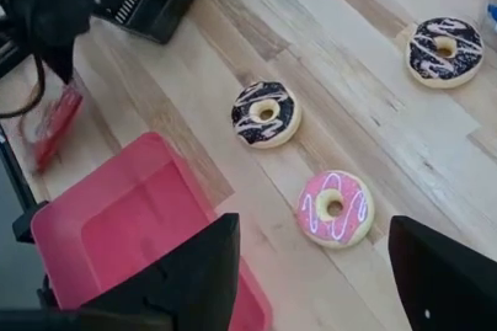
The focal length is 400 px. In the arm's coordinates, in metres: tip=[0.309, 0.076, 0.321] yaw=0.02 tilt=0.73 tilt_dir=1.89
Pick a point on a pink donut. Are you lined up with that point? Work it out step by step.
Pink donut: at (332, 207)
Going straight down, the gripper lands at: (371, 282)
Gap right in the image ≈ -0.033 m
Gap up in the image ≈ 0.078 m
Image right, in the arm's axes = (cos(yaw), sin(yaw)) = (cos(0.02), sin(0.02)) = (1.000, 0.020)
Image up, in the arm's axes = (-sin(yaw), cos(yaw)) = (-0.020, 1.000)
Move = gap right × image right + gap up × image up = -0.033 × (1.000, 0.020) + 0.078 × (-0.020, 1.000) = (-0.035, 0.077) m
New position = tip + move = (0.309, 0.076) + (-0.035, 0.077) = (0.274, 0.153) m
Distance to move = √((-0.035)² + 0.077²) = 0.085 m
Lined up (within 0.02 m)? 0.085 ≥ 0.02, so no
